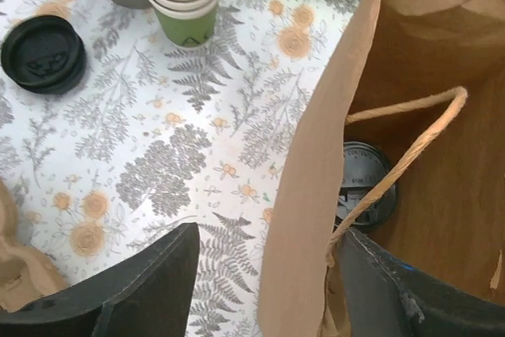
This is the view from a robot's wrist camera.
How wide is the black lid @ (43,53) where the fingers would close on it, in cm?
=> It measures about 9.4 cm.
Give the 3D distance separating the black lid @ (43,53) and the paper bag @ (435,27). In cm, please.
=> 43.4 cm or so.
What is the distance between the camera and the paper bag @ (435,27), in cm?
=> About 25.9 cm.
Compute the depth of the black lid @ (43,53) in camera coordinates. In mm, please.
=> About 461 mm from the camera.
